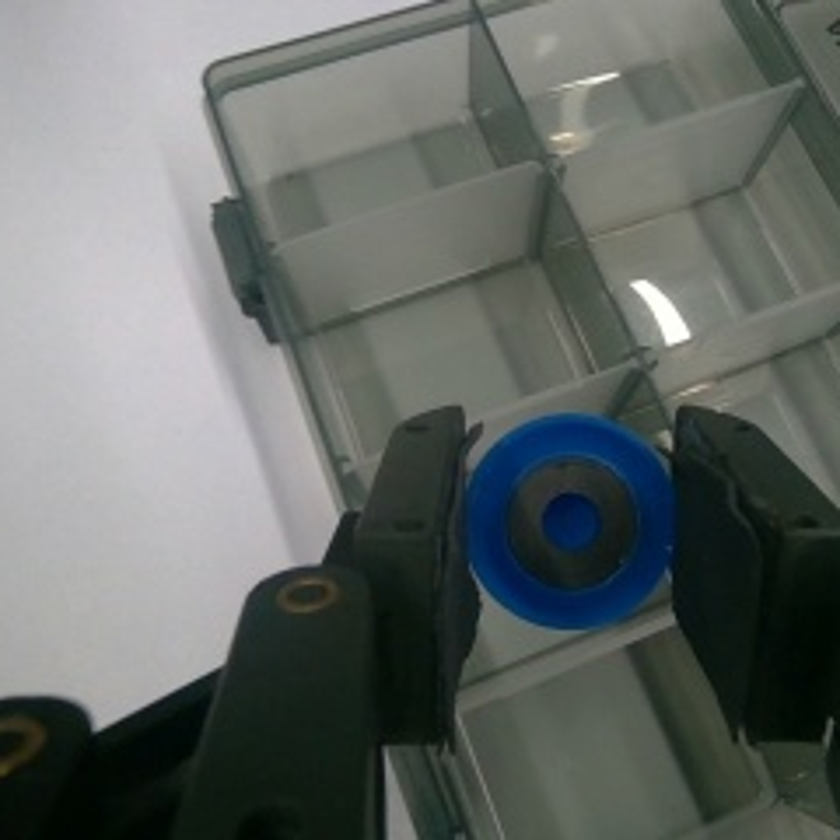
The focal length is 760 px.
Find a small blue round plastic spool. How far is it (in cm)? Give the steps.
Pixel: (561, 435)
Edge pixels: (570, 414), (570, 628)
Span in the image = 628 - 414 = 214 px
Real span ~ 2.6 cm
Depth = focal length * real span / span in the image = 760 * 2.6 / 214 = 9.2 cm
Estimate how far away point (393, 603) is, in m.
0.063
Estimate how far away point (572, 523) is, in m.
0.093
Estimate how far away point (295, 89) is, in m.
0.175
